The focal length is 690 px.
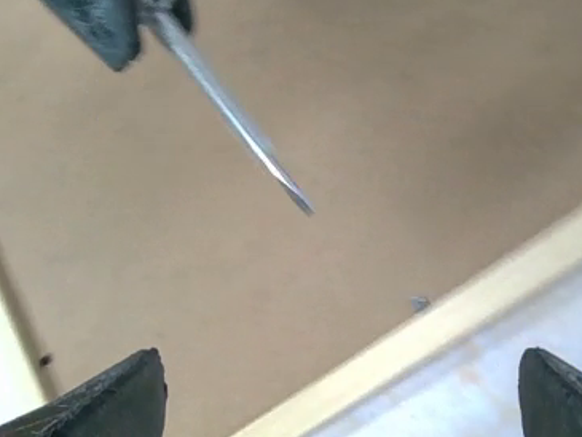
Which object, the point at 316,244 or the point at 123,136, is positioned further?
the point at 123,136

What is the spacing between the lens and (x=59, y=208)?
36.2cm

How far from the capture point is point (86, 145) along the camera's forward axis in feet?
1.168

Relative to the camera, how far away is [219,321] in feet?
1.007

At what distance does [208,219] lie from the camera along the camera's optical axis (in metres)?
0.315

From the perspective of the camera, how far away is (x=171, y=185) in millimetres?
327

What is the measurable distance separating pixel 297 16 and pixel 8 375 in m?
0.241

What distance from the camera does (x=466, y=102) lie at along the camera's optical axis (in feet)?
0.856

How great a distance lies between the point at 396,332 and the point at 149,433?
14.7 centimetres

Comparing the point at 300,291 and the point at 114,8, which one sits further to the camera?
the point at 300,291

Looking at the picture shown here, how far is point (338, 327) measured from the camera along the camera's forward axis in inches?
10.97

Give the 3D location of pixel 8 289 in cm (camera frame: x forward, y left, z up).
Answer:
(37.7, 14.8, -3.8)

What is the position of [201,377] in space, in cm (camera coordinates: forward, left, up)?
(30.9, 3.9, -7.1)

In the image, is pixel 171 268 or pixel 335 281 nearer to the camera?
pixel 335 281

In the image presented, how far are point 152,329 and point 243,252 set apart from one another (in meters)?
0.061

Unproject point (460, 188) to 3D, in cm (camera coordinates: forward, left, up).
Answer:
(25.9, -6.4, 1.1)

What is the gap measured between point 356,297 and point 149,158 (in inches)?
4.92

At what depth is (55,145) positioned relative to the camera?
36.7 centimetres

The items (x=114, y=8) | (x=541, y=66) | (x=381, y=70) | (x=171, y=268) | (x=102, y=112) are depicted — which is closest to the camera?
(x=114, y=8)

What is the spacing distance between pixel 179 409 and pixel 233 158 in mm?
115

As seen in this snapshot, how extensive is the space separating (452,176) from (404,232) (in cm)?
2.8

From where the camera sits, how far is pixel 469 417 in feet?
0.837

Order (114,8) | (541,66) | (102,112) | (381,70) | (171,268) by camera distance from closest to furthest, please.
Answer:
(114,8) → (541,66) → (381,70) → (171,268) → (102,112)
